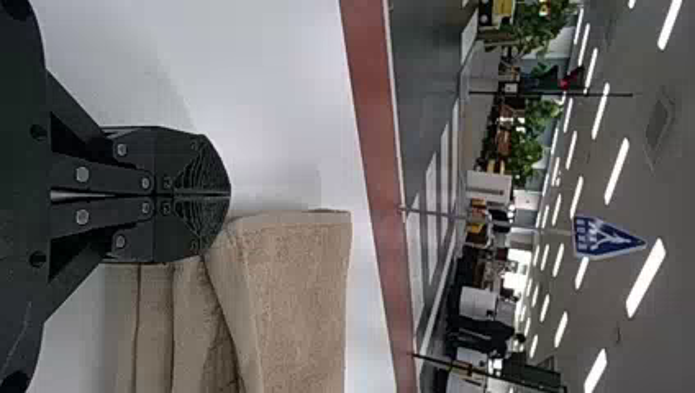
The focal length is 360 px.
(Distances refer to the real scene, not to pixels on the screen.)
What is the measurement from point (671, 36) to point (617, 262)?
318.1 centimetres

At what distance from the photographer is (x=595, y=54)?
28.456 ft

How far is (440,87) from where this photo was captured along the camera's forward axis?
4854 mm

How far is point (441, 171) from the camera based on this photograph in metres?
5.518

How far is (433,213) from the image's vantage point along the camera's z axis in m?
3.479

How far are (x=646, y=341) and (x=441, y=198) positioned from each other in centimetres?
305.6

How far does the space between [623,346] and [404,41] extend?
4860mm

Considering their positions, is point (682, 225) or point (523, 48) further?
point (523, 48)

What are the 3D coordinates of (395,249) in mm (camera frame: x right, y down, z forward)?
(505, 575, 3733)

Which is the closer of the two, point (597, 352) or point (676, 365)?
point (676, 365)

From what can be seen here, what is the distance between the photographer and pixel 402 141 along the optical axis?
3518mm

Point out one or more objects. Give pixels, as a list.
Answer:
- thin pole (436, 213)

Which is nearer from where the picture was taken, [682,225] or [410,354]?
[682,225]

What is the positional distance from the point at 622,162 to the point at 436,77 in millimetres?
3698

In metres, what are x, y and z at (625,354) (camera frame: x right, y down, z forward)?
(3.631, 2.090, 4.596)

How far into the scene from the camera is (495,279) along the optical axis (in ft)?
30.124

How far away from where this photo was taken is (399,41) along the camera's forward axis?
3.108m

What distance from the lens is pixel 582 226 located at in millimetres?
3007
